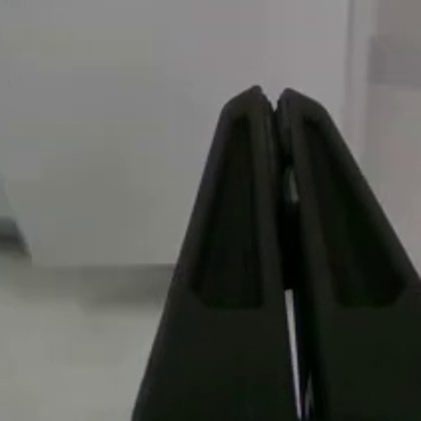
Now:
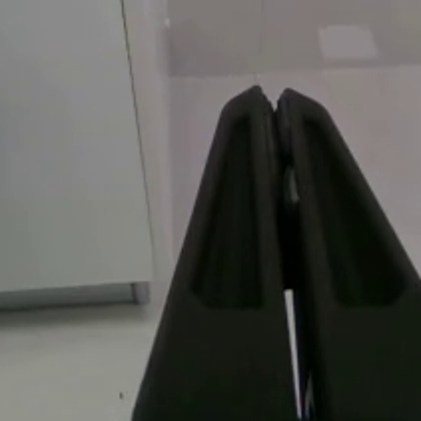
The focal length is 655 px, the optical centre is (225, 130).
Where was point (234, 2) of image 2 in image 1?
out of view
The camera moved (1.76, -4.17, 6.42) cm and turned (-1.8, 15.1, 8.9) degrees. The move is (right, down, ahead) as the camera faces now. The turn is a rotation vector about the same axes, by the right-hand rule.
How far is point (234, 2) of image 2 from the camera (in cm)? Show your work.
Same point in image 1: out of view, so can't triangulate
Depth ≈ 119.2 cm
